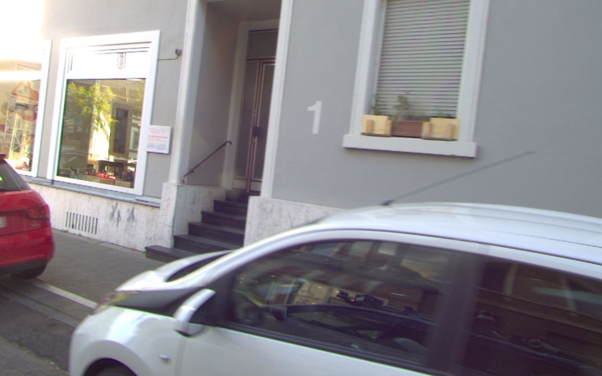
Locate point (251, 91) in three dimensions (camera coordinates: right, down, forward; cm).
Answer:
(-84, -158, 787)

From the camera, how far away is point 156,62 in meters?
7.11

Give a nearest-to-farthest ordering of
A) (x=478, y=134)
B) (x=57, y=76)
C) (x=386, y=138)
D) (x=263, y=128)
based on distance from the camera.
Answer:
(x=478, y=134) < (x=386, y=138) < (x=263, y=128) < (x=57, y=76)

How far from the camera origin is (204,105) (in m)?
7.14

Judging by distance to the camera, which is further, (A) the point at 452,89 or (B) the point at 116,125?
(B) the point at 116,125

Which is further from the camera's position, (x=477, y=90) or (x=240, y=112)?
(x=240, y=112)

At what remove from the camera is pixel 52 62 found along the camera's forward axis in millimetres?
8450

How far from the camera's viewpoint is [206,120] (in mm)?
7222

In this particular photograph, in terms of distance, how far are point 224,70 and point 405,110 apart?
3415mm

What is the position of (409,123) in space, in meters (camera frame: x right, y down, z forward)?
(1.20, -0.69, 5.17)

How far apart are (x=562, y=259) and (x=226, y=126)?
6.66m

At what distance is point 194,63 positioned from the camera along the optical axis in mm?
6858

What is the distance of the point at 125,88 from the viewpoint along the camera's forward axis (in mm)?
12040

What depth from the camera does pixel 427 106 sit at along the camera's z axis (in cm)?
523

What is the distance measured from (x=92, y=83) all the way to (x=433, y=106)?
669 cm

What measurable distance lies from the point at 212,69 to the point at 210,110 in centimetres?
63

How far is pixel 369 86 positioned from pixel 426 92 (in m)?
0.63

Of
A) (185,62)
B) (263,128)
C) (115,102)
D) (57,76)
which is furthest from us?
(115,102)

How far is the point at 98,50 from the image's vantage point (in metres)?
7.85

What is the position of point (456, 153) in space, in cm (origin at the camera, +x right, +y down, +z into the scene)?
(162, -35, 490)

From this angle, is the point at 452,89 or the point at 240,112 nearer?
the point at 452,89

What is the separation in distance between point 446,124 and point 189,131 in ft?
12.4

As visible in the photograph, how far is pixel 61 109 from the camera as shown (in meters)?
8.30
